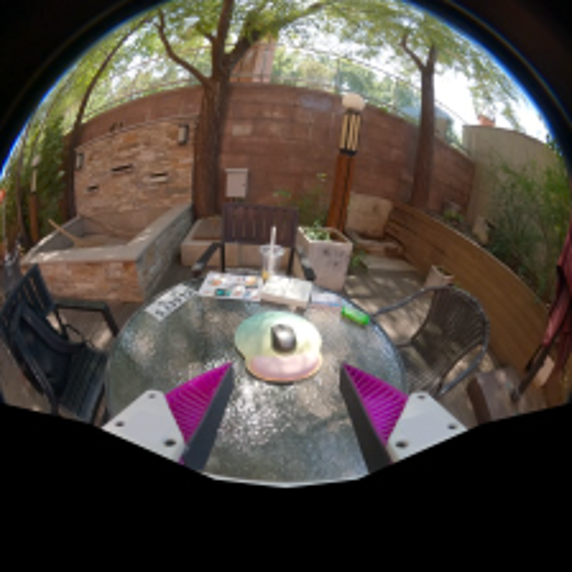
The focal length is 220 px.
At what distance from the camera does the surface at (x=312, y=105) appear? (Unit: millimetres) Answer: From the lens, the surface at (x=312, y=105) is about 2629 millimetres away.
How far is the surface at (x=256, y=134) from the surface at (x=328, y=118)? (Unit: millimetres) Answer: A string stretched from the surface at (x=256, y=134) to the surface at (x=328, y=118) would measure 1174 millimetres.
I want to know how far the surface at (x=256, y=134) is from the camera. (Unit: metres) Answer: The camera sees the surface at (x=256, y=134) at a depth of 2.802 metres.
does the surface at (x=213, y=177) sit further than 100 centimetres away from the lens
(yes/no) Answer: Yes
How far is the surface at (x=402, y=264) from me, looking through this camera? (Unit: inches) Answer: From the lens, the surface at (x=402, y=264) is about 123.5 inches away.
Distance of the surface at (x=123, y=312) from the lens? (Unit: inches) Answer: The surface at (x=123, y=312) lies at roughly 59.6 inches from the camera.
